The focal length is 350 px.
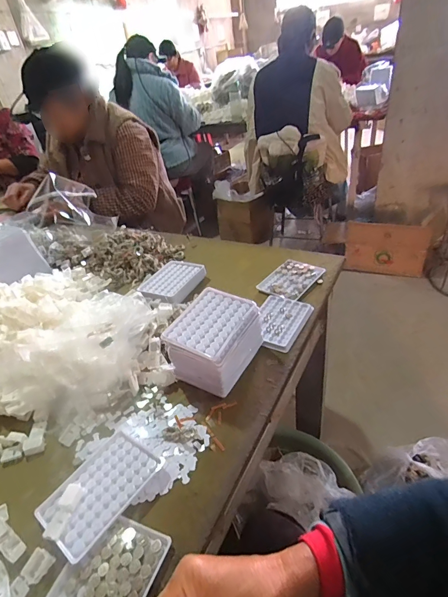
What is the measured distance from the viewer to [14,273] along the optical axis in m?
0.809

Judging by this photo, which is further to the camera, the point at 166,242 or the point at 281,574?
the point at 166,242

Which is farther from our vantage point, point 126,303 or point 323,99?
point 323,99

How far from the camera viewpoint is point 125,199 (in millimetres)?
1238

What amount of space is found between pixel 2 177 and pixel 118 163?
1.057m

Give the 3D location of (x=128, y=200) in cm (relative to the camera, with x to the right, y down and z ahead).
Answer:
(-34.2, -35.0, 124.3)

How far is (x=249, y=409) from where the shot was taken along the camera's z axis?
48.8 cm

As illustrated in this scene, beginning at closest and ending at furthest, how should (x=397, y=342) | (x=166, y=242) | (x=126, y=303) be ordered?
1. (x=126, y=303)
2. (x=166, y=242)
3. (x=397, y=342)

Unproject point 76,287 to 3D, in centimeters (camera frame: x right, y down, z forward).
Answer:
(-32.5, -2.3, 76.4)

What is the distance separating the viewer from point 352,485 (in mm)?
917

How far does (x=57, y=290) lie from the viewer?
731 mm

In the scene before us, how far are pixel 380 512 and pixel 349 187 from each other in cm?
228.0

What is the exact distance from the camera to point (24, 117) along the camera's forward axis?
116.2 centimetres

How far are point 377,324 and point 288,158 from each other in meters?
0.929

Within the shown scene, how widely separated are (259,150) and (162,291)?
4.880 ft

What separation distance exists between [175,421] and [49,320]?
12.80 inches

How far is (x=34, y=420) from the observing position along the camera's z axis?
51.7 cm

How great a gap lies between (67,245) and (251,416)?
0.730m

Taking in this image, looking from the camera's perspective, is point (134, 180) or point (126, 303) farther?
point (134, 180)

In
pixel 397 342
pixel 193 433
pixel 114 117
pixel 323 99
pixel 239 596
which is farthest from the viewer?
pixel 323 99

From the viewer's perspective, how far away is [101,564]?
0.352m

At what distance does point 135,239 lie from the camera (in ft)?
2.907

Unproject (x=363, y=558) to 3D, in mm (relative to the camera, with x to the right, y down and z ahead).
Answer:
(117, 218, 290)
